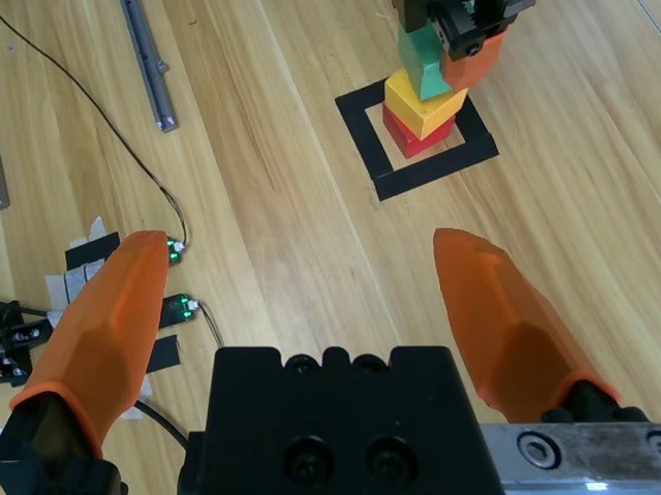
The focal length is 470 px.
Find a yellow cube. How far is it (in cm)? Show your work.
Location: (424, 118)
Endpoints: (386, 96), (451, 117)
Size in pixels = √((451 - 386)² + (117 - 96)²) = 68 px
Physical size ≈ 4.8 cm
Depth = focal length · physical size / size in pixels = 470 · 4.8 / 68 = 33.2 cm
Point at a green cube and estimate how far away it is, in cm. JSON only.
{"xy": [421, 50], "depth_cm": 26.4}
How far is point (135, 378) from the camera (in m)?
0.11
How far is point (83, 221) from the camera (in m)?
0.44
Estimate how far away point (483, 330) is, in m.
0.12
